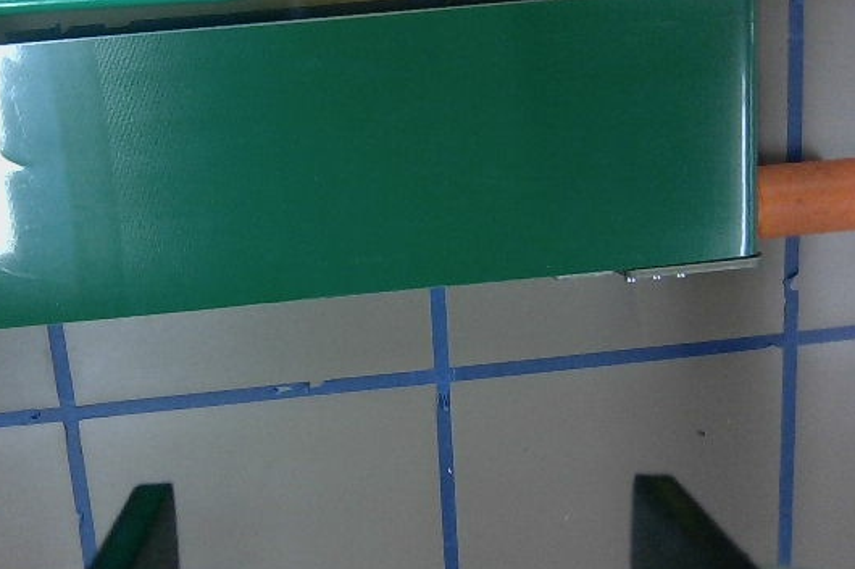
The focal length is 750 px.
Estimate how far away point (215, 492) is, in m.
0.500
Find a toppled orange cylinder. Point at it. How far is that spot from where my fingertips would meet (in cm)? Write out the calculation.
Where the fingertips would meet: pixel (400, 501), depth ≈ 16.0 cm
Toppled orange cylinder: pixel (809, 197), depth ≈ 45.3 cm
Ahead = object depth - fingertip depth = 45.3 - 16.0 = 29.3 cm
Right of the fingertips ≈ 26.9 cm
Down from the fingertips ≈ -7.4 cm
Total distance = √(ahead² + right² + down²) = √(29.3² + 26.9² + (-7.4)²) = 40.5 cm
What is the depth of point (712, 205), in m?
0.418
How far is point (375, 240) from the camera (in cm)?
41.1
